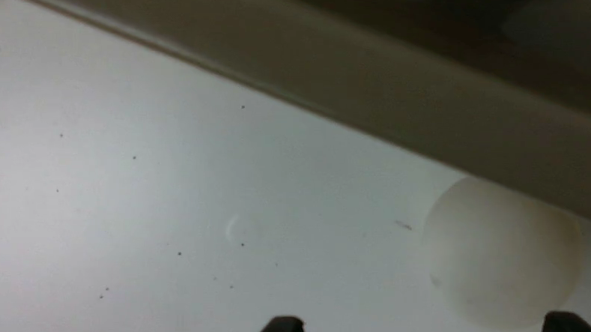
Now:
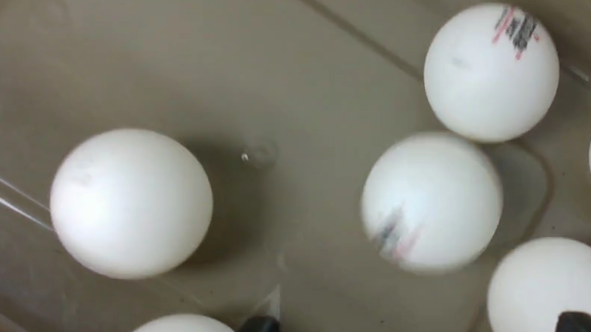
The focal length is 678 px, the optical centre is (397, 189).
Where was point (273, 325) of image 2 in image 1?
on the gripper
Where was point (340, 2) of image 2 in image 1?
out of view
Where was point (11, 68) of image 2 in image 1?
out of view
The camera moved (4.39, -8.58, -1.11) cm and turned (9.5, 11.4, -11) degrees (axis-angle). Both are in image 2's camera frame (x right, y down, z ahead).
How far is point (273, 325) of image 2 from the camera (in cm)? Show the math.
In image 1: it moves with the camera, so can't triangulate
Estimated depth ≈ 11.0 cm
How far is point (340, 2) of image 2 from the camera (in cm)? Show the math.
In image 1: out of view, so can't triangulate
Estimated depth ≈ 21.5 cm
